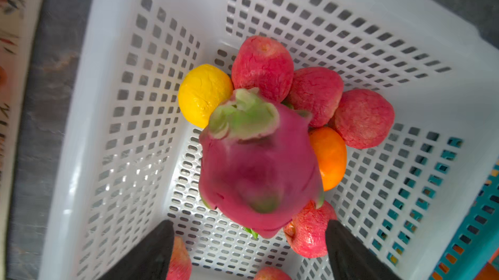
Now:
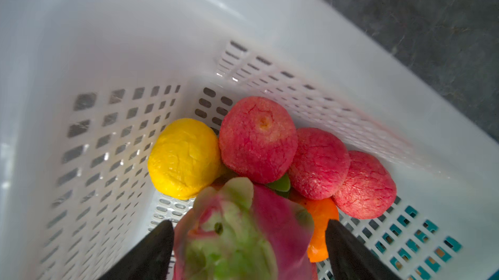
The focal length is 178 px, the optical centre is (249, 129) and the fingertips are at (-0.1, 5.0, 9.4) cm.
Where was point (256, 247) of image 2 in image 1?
[262, 105]
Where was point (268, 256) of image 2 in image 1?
[271, 109]
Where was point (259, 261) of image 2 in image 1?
[264, 109]
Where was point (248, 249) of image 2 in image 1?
[255, 106]
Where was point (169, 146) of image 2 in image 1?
[195, 78]
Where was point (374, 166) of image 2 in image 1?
[369, 93]
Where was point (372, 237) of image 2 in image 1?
[384, 169]
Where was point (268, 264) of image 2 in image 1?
[271, 113]
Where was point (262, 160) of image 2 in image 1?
[265, 71]
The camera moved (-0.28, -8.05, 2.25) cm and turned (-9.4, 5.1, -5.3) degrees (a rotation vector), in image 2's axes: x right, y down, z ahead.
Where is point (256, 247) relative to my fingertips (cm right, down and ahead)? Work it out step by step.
Match in image 1: (262, 105)
Lens distortion: small
Without the rotation = (262, 105) rotated by (9.4, -5.1, 5.3) degrees = (250, 75)
Disparity in y = 75 - 247 = -172 px
Pixels from centre = 75 - 129 = -54 px
Depth = (focal length × move down - pixels from centre × move ahead) / disparity = (178 × (-8.05) - (-54) × 2.25) / (-172) = (-1432.9 - (-121.5)) / (-172) = -1311.4 / (-172) = 7.6 cm
Right of the camera ≈ 0.3 cm
Down from the camera ≈ 4.8 cm
Offset = (right, down, depth) - fingertips = (0.3, 4.8, 7.6) - (-0.1, 5.0, 9.4) = (0.4, -0.2, -1.8) cm
Between the fingers? maybe
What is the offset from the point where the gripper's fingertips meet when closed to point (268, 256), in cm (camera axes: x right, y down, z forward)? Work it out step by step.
Match in image 1: (271, 109)
Lens distortion: small
Without the rotation = (271, 109) rotated by (9.4, -5.1, 5.3) degrees = (259, 80)
Disparity in y = 80 - 256 = -176 px
Pixels from centre = 80 - 129 = -49 px
Depth = (focal length × move down - pixels from centre × move ahead) / disparity = (178 × (-8.05) - (-49) × 2.25) / (-176) = (-1432.9 - (-110.25)) / (-176) = -1322.65 / (-176) = 7.5 cm
Right of the camera ≈ 0.8 cm
Down from the camera ≈ 5.0 cm
Offset = (right, down, depth) - fingertips = (0.8, 5.0, 7.5) - (-0.1, 5.0, 9.4) = (0.9, 0.0, -1.9) cm
Between the fingers? yes
